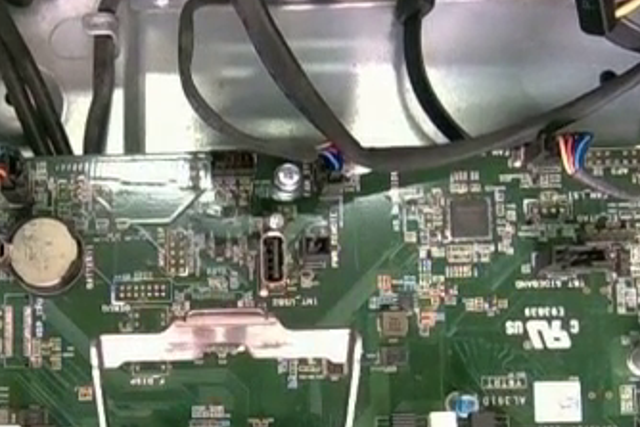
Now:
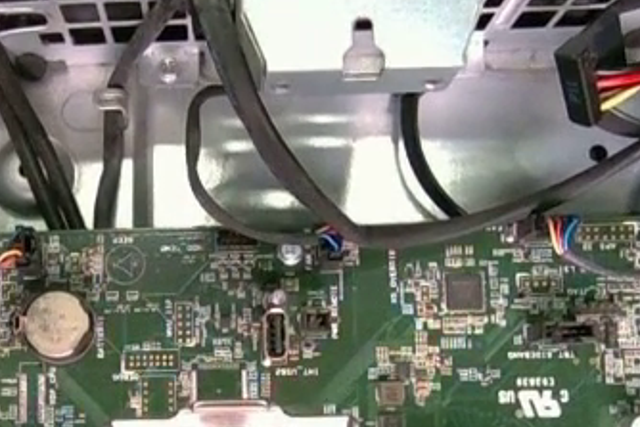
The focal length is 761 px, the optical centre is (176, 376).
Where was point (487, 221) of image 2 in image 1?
[495, 142]
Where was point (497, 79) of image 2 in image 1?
[503, 3]
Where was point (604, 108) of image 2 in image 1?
[619, 14]
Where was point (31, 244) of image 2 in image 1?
[16, 166]
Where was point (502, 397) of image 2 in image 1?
[510, 327]
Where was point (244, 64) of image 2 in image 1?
out of view
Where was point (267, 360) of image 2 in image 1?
[264, 290]
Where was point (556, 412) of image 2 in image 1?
[566, 343]
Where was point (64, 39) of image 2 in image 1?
out of view
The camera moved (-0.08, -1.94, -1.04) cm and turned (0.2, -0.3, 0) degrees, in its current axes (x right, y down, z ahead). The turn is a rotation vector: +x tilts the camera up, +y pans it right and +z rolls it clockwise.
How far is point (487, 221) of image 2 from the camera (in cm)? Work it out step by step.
In image 1: (495, 142)
Lens distortion: small
Corrected for the turn = (495, 142) rotated by (-0.2, 0.3, 0) degrees = (499, 144)
Parallax in y = 144 − 221 = -77 px
Pixels from centre = 144 − 376 = -232 px
Depth = (focal length × move down − pixels from centre × move ahead) / parallax = (761 × (-1.94) − (-232) × (-1.04)) / (-77) = (-1476.34 − 241.28) / (-77) = -1717.62 / (-77) = 22.3 cm
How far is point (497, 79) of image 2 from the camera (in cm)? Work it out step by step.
In image 1: (503, 3)
Lens distortion: small
Corrected for the turn = (503, 3) rotated by (-0.2, 0.3, 0) degrees = (507, 5)
Parallax in y = 5 − 79 = -74 px
Pixels from centre = 5 − 376 = -371 px
Depth = (focal length × move down − pixels from centre × move ahead) / parallax = (761 × (-1.94) − (-371) × (-1.04)) / (-74) = (-1476.34 − 385.84) / (-74) = -1862.18 / (-74) = 25.2 cm
